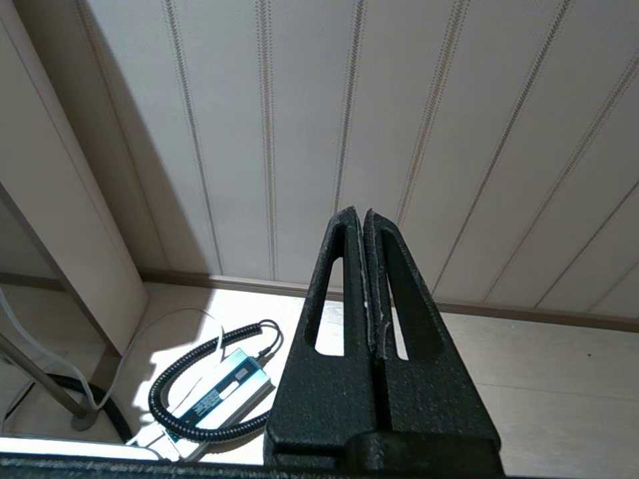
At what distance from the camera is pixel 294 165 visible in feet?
1.841

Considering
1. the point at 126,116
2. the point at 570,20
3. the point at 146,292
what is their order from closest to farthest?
the point at 570,20, the point at 126,116, the point at 146,292

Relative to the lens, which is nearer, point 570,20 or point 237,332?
point 570,20

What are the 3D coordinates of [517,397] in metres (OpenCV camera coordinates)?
(0.307, 0.245, 0.662)

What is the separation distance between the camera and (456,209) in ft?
1.887

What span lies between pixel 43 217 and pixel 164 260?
0.997 feet

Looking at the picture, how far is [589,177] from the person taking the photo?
1.661 ft

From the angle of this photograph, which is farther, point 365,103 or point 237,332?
point 237,332

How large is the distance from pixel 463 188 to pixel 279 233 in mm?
282

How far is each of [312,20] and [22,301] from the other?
737 millimetres

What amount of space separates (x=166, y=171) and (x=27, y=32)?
0.708 feet

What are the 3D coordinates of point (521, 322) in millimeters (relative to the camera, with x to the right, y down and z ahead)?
(354, 146, 749)

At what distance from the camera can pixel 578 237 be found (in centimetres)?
58.6

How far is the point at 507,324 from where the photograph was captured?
0.747 m

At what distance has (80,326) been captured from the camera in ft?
2.496

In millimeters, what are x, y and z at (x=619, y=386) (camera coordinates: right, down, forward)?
(473, 232, 669)

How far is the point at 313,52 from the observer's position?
44.1cm

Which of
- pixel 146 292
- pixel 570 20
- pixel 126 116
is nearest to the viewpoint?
pixel 570 20

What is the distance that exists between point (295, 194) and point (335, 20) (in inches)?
9.60

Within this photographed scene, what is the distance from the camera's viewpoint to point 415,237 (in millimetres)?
627

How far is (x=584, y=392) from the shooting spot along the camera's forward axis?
0.665 metres

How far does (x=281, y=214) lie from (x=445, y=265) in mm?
266
